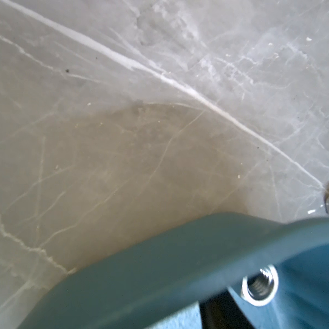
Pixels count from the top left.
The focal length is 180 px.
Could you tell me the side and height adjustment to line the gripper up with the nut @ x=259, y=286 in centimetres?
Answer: 5.5 cm right, then 1.8 cm down.
